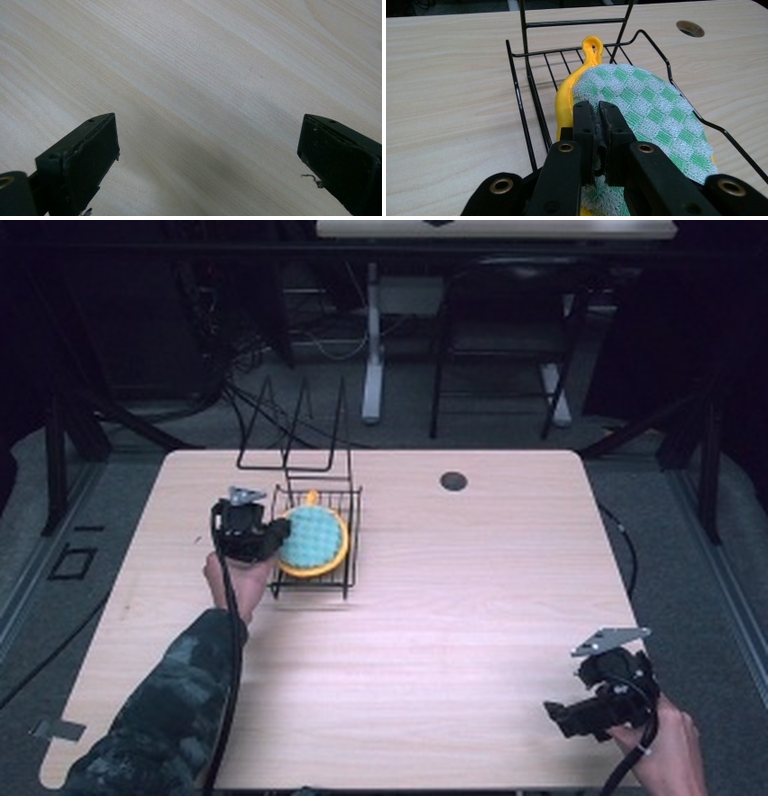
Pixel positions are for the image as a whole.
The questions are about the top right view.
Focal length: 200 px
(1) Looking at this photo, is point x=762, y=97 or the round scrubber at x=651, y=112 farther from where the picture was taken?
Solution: point x=762, y=97
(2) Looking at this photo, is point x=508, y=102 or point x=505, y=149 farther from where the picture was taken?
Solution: point x=508, y=102
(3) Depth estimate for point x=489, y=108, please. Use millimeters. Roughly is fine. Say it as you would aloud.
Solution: one hundred ninety-five millimetres
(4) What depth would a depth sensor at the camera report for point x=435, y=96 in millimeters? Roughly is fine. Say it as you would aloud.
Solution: one hundred ninety-five millimetres
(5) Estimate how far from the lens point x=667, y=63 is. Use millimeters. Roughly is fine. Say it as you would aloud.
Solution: one hundred eighty-seven millimetres
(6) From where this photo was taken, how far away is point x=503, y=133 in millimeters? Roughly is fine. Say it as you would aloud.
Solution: one hundred eighty-two millimetres
